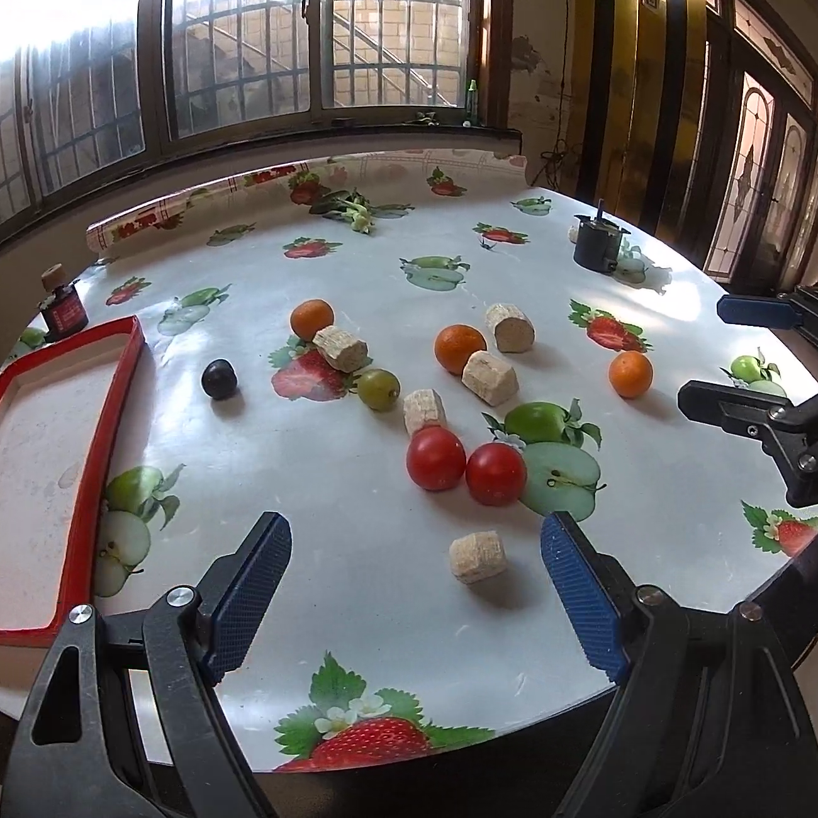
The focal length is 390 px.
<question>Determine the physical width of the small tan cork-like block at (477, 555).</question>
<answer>2.5 centimeters</answer>
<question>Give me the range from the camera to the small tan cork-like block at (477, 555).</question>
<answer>15.8 centimeters</answer>
